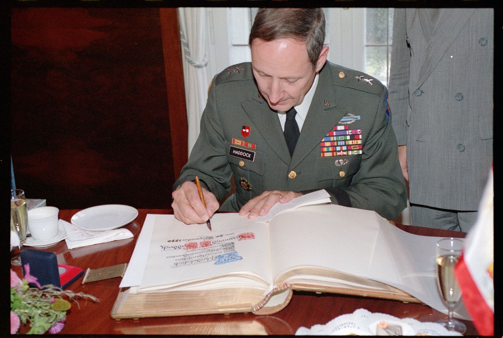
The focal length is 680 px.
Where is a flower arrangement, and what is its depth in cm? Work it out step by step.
Position in the image: (40, 304)
Edge pixels: (10, 298), (97, 301)
Apparent span = sqrt((97 - 10)^2 + (301 - 298)^2) = 87 px
Physical span: about 17.5 cm
Distance = focal length * physical span / apparent span = 680 * 17.5 / 87 = 136.8 cm
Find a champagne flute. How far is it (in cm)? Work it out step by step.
Position in the image: (448, 279)
Edge pixels: (446, 238), (452, 330)
Apparent span = sqrt((452 - 446)^2 + (330 - 238)^2) = 92 px
Physical span: about 18.2 cm
Distance = focal length * physical span / apparent span = 680 * 18.2 / 92 = 134.5 cm
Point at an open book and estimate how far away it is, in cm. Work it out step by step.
Position in the image: (272, 262)
Edge pixels: (126, 272), (433, 252)
Apparent span = sqrt((433 - 126)^2 + (272 - 252)^2) = 308 px
Physical span: about 65.1 cm
Distance = focal length * physical span / apparent span = 680 * 65.1 / 308 = 143.7 cm
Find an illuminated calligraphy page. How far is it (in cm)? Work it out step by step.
Position in the image: (207, 254)
Edge pixels: (147, 259), (268, 251)
Apparent span = sqrt((268 - 147)^2 + (259 - 251)^2) = 121 px
Physical span: about 26.9 cm
Distance = focal length * physical span / apparent span = 680 * 26.9 / 121 = 151.2 cm
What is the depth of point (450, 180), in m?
1.959
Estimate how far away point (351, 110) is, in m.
2.010
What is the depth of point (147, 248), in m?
1.556
